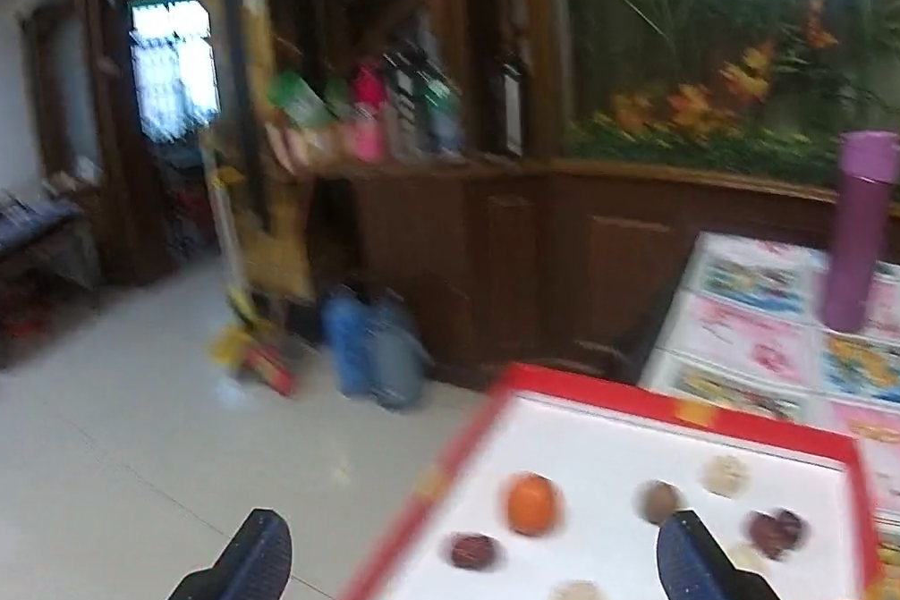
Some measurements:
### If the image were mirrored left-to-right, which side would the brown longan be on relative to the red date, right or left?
Left.

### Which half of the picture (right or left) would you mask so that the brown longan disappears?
Right.

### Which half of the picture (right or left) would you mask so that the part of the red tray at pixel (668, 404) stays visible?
Left.

